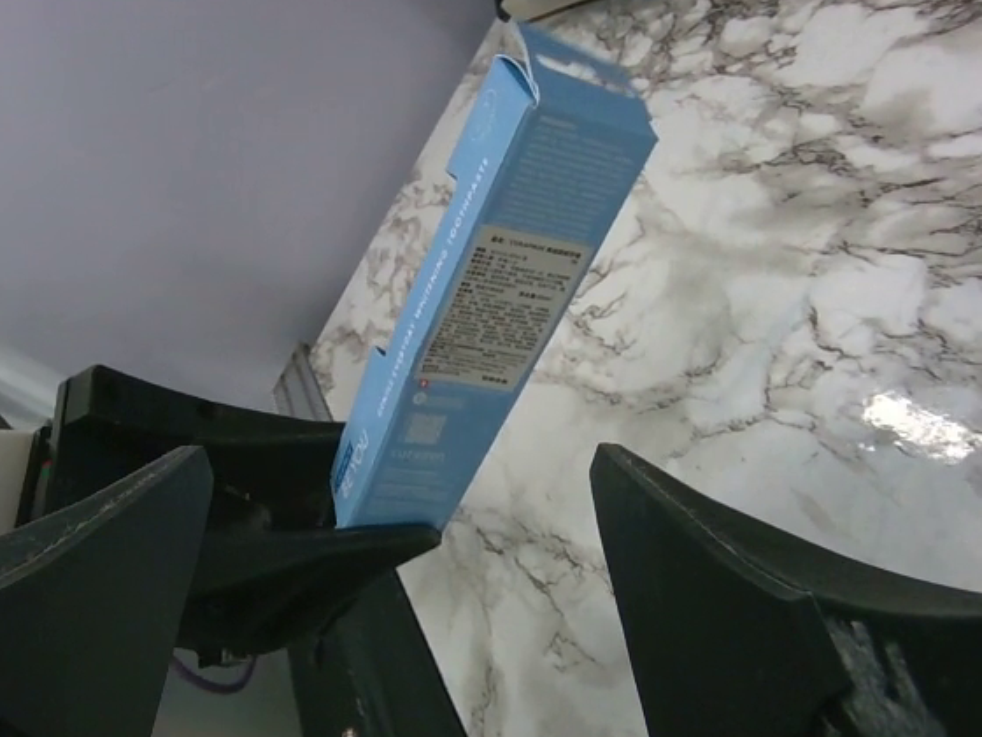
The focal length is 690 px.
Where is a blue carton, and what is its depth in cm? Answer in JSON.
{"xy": [555, 143], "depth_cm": 15.9}
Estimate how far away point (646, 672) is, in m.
0.114
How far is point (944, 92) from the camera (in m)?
0.254
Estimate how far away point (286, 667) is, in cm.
51.1
